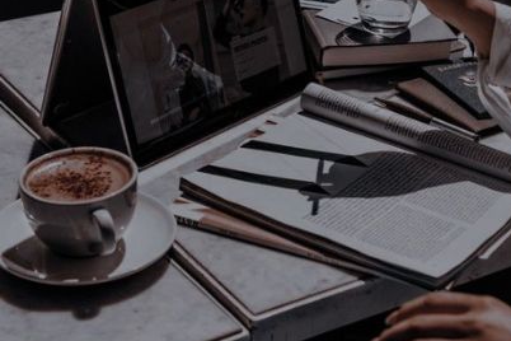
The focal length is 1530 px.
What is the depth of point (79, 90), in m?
1.380
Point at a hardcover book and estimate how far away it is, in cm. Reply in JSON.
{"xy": [376, 46], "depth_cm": 148.0}
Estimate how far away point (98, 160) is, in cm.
121.0
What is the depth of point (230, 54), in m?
1.380
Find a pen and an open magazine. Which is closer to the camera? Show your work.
Pen: pixel (423, 117), depth ≈ 140.6 cm
Open magazine: pixel (374, 188), depth ≈ 127.6 cm
Depths: 127.6 < 140.6
Answer: open magazine
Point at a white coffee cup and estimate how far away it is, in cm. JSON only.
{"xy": [80, 199], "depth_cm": 116.2}
